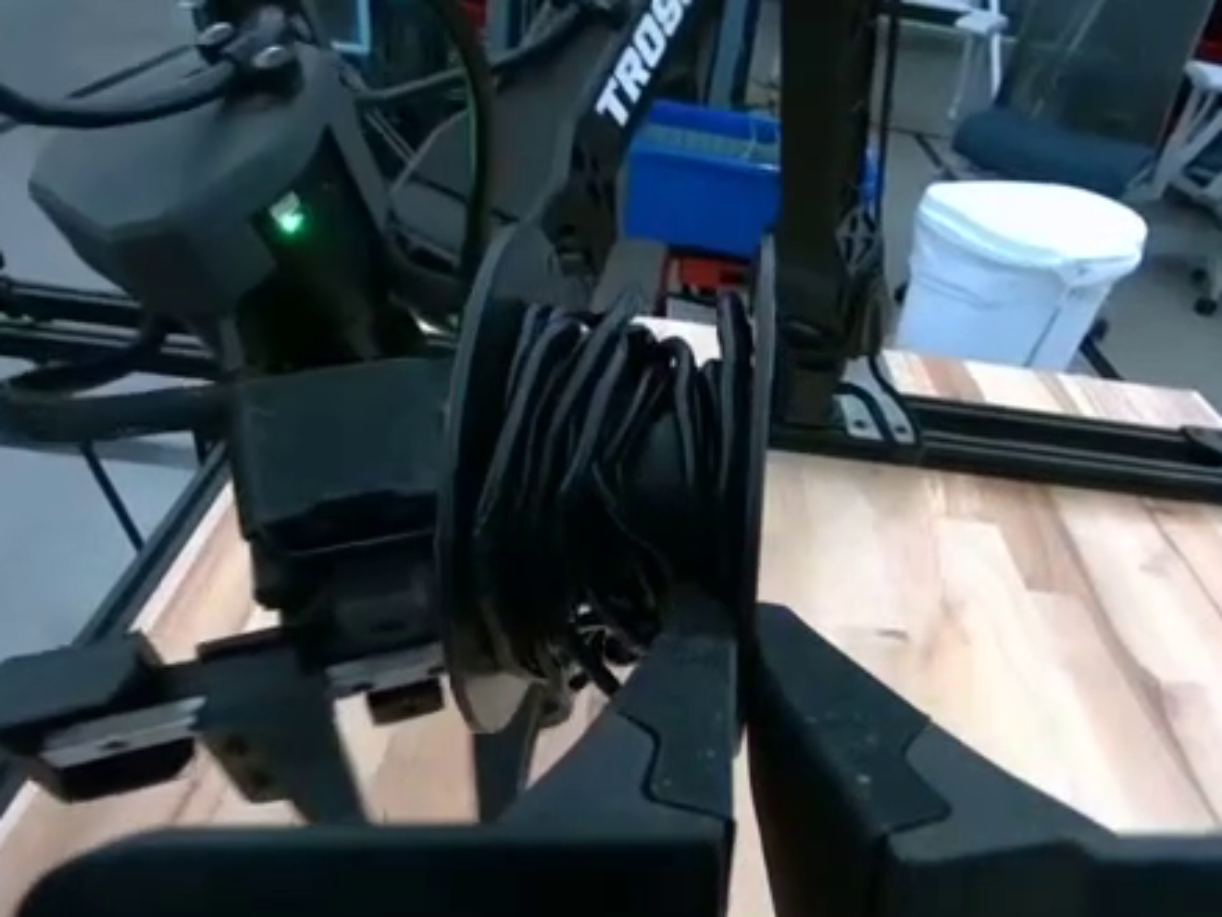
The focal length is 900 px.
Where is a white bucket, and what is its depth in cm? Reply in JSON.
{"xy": [1026, 270], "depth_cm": 161.1}
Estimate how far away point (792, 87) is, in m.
0.47
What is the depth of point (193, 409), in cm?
21.5
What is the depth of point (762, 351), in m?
0.12
